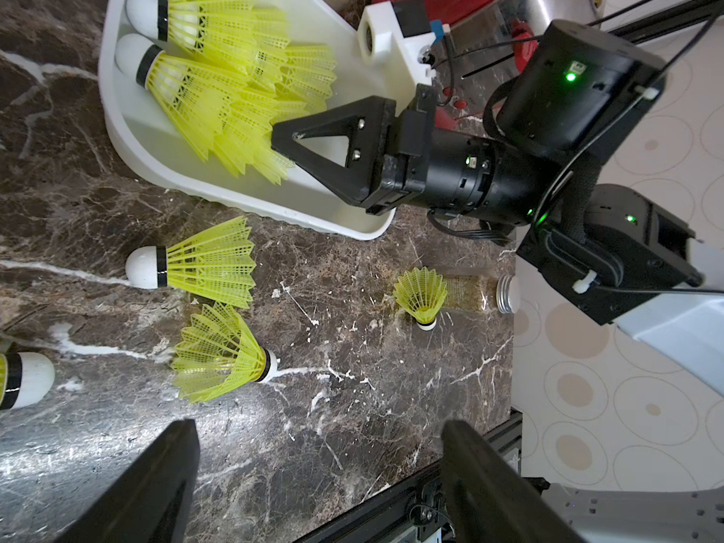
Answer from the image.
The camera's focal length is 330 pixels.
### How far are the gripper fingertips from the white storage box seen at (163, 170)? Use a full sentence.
The gap from the gripper tips to the white storage box seen at (163, 170) is around 0.148 m.

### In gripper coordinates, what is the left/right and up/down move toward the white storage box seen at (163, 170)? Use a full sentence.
Move the gripper 0.083 m to the left and 0.043 m up.

